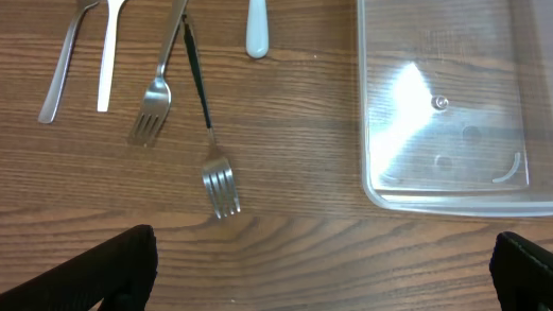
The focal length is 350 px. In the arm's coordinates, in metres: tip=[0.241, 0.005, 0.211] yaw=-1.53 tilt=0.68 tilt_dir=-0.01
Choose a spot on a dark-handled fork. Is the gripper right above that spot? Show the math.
Dark-handled fork: at (208, 131)
Going straight down, the gripper lands at: (313, 212)
Gap right in the image ~ -0.099 m
Gap up in the image ~ 0.072 m
Image right, in the arm's axes = (cos(yaw), sin(yaw)) = (cos(-1.53), sin(-1.53)) = (0.041, -0.999)
Image up, in the arm's axes = (-sin(yaw), cos(yaw)) = (0.999, 0.041)
Move = gap right * image right + gap up * image up = -0.099 * (0.041, -0.999) + 0.072 * (0.999, 0.041) = (0.068, 0.102) m
Target = tip + move = (0.241, 0.005) + (0.068, 0.102) = (0.309, 0.107) m
Length of the move = sqrt(0.068**2 + 0.102**2) = 0.123 m
Lined up (within 0.02 m)? 0.123 >= 0.02, so no
